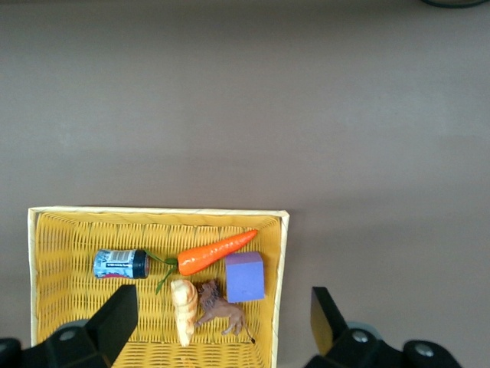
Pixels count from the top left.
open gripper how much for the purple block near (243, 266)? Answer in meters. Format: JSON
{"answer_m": 0.058}
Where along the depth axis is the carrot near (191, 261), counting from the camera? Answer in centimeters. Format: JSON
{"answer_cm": 48.9}
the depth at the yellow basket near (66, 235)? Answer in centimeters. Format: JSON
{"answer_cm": 49.1}
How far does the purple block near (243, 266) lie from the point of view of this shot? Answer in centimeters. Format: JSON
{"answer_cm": 47.0}
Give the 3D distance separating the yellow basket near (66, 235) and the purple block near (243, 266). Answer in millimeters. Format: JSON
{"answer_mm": 300}
